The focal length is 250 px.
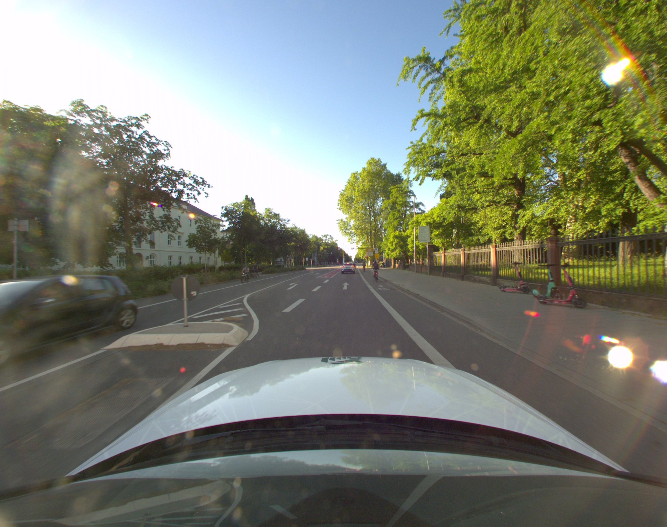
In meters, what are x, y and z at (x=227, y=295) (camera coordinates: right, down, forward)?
(-5.59, 1.68, 12.59)

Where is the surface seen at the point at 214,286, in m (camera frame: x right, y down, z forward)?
(-9.99, 1.93, 20.11)

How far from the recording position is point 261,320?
677 centimetres

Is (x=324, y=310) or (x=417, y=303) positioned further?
(x=417, y=303)

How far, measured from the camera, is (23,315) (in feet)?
14.1

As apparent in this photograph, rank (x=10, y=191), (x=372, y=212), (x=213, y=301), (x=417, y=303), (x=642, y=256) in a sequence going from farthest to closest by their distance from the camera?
(x=372, y=212) > (x=10, y=191) > (x=213, y=301) > (x=417, y=303) > (x=642, y=256)

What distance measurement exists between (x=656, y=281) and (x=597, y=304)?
125 centimetres

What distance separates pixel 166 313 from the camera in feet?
27.0

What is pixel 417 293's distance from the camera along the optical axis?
11.5 m

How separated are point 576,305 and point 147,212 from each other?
21.2m

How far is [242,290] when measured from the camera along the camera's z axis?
15161 millimetres

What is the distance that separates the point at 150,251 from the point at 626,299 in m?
53.7

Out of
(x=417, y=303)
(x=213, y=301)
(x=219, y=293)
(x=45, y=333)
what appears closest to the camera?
(x=45, y=333)

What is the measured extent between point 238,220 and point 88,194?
1714 cm

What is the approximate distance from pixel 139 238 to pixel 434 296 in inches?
687

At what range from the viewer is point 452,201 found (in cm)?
1681

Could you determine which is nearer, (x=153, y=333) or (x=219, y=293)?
(x=153, y=333)

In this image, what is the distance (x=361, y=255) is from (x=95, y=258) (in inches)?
2302

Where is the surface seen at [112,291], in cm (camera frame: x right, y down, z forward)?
(-545, 69, 601)

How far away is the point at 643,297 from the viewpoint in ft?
19.4

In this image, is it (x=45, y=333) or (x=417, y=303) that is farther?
(x=417, y=303)

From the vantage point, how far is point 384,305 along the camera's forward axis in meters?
9.11

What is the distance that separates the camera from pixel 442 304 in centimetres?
856
